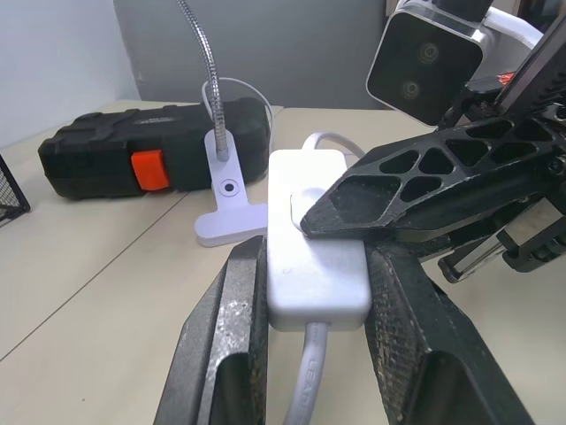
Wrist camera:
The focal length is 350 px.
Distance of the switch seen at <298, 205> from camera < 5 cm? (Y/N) N
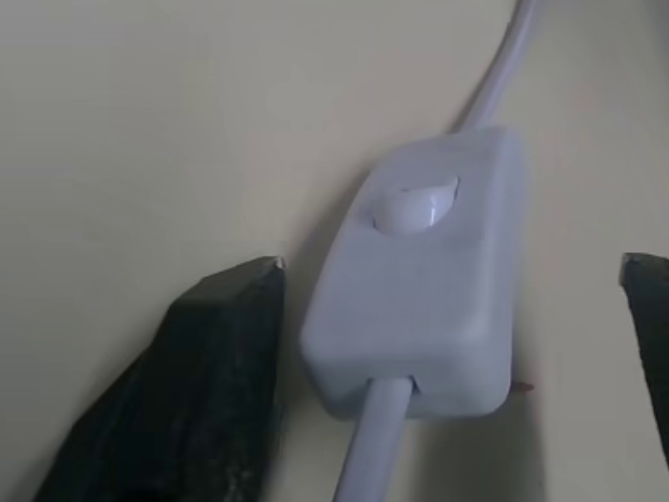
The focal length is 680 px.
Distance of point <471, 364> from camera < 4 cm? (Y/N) N
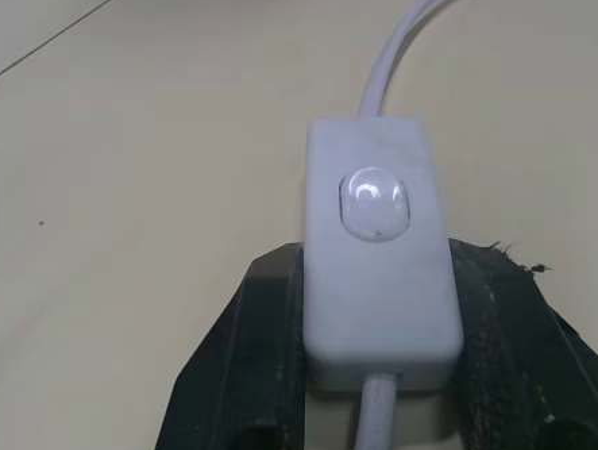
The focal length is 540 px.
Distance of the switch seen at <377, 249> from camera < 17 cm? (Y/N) Y
